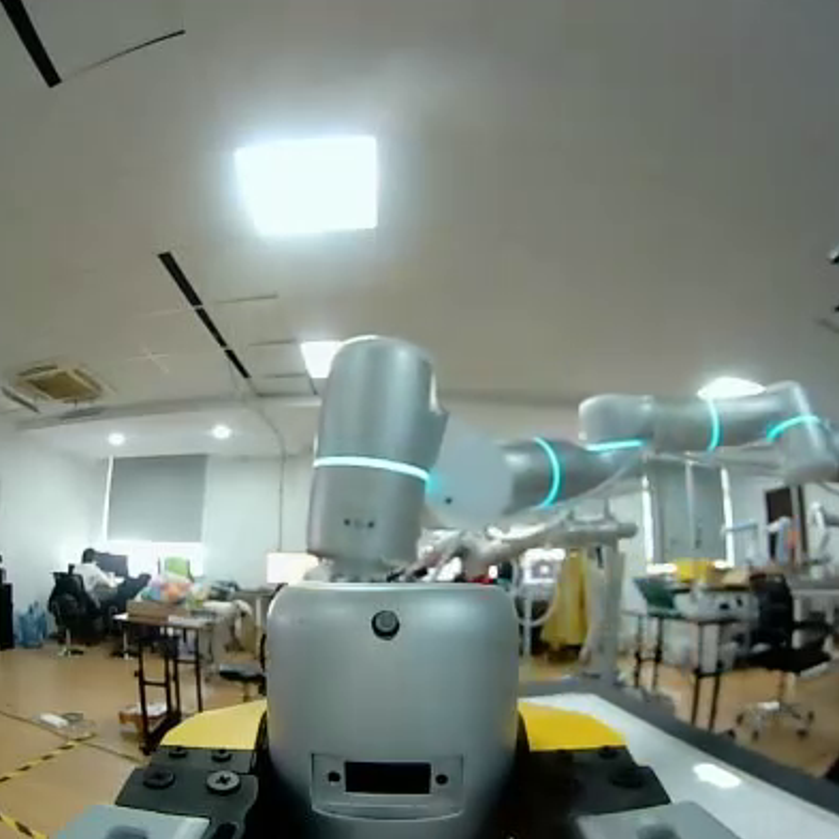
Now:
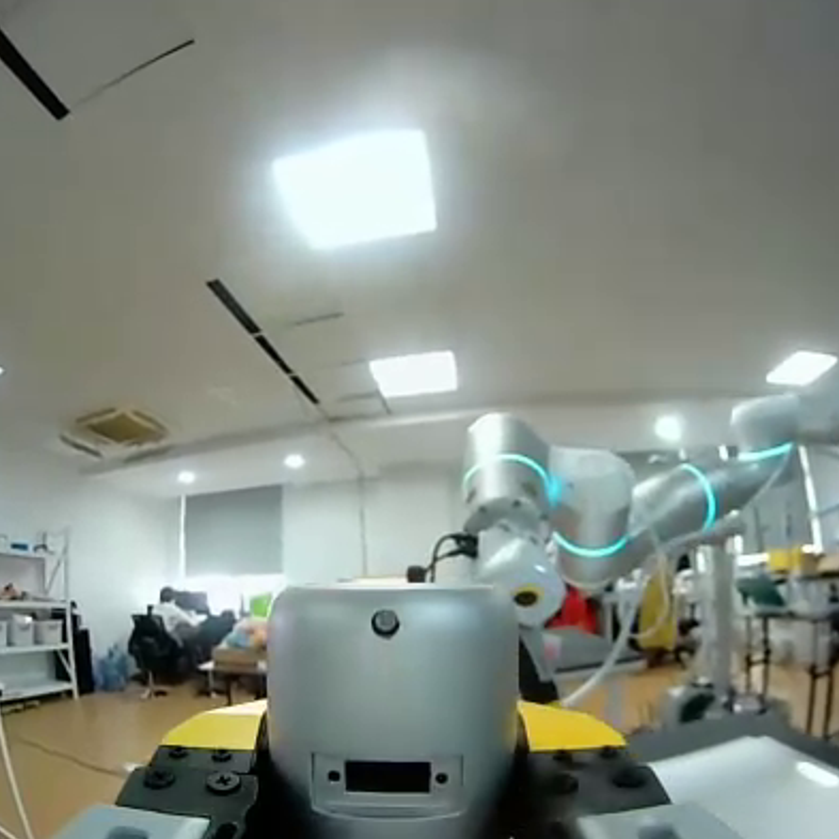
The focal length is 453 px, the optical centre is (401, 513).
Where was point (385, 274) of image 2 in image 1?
[324, 263]
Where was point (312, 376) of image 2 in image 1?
[246, 352]
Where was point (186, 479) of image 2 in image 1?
[116, 441]
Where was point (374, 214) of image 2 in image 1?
[320, 208]
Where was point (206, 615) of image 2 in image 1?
[124, 578]
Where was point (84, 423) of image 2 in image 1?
[25, 378]
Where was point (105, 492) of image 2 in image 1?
[38, 447]
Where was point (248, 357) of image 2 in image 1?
[187, 328]
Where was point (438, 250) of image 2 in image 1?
[378, 247]
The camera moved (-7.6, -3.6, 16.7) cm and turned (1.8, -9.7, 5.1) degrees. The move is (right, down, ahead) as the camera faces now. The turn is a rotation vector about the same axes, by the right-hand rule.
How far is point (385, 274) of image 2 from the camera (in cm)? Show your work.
Same point in image 1: (324, 263)
Lens distortion: too large to triangulate
Depth ≈ 213.7 cm
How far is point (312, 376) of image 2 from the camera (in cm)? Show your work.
Same point in image 1: (246, 352)
Lens distortion: too large to triangulate
Depth ≈ 322.0 cm
